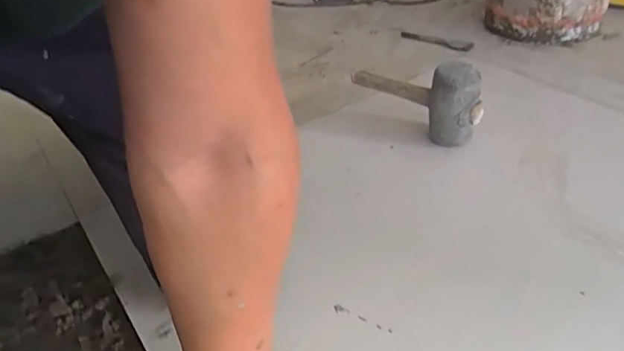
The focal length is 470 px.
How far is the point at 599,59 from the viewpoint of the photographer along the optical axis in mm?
1009

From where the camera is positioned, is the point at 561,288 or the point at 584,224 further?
the point at 584,224

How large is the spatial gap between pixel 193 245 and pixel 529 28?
977 millimetres

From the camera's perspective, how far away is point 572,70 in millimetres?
1001

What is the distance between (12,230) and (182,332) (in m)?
0.54

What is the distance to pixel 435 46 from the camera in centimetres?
103.7

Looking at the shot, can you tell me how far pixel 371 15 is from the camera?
126.5 cm

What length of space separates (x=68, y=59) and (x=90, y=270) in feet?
0.91

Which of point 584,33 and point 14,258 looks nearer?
point 14,258

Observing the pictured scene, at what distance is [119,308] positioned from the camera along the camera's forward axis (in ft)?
1.82

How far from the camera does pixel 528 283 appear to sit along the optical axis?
53.3cm

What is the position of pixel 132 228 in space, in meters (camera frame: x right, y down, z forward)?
(-0.172, 0.053, 0.484)

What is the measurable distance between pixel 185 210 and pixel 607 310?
440 mm

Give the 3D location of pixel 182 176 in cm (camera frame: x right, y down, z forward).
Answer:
(-6.8, 0.1, 26.4)

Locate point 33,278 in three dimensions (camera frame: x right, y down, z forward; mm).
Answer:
(-332, 126, 609)

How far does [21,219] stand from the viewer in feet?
2.49

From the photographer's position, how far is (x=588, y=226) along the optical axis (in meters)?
0.56

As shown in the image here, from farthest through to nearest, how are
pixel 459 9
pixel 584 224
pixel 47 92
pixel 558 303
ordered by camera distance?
pixel 459 9 > pixel 584 224 > pixel 558 303 > pixel 47 92

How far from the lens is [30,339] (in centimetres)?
54.1

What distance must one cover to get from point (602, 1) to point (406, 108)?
20.97 inches

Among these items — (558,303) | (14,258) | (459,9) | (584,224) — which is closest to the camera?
(558,303)

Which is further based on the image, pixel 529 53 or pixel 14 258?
pixel 529 53

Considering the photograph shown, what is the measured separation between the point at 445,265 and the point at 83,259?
1.516ft
